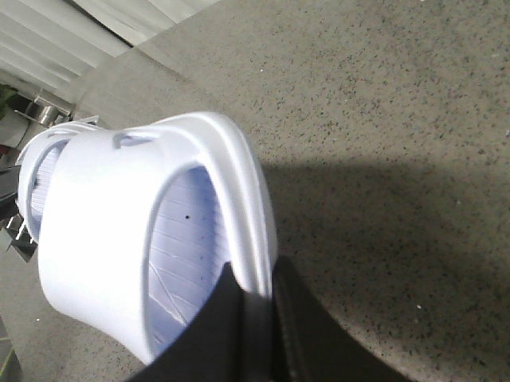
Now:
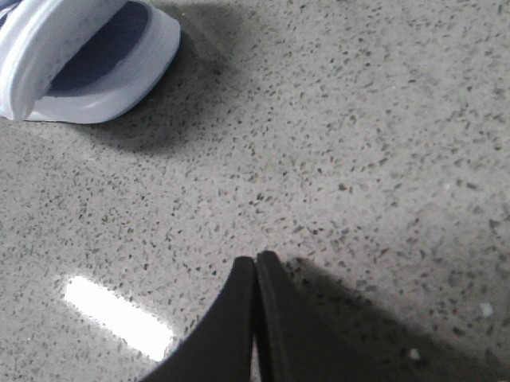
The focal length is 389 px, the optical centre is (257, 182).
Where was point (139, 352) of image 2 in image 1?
out of view
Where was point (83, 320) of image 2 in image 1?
out of view
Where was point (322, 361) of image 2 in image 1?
on the gripper
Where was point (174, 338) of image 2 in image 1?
out of view
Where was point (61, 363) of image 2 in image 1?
out of view
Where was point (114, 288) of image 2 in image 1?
out of view
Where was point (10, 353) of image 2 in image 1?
out of view
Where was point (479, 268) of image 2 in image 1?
out of view
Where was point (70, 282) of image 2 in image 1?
out of view
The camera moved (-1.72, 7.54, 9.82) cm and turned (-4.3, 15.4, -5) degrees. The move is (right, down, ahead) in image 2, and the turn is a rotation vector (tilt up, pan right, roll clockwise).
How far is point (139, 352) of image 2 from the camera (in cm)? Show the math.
In image 1: out of view, so can't triangulate
Depth by eye ~ 14.8 cm
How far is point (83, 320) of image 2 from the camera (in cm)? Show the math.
In image 1: out of view, so can't triangulate
Depth by eye ~ 16.9 cm
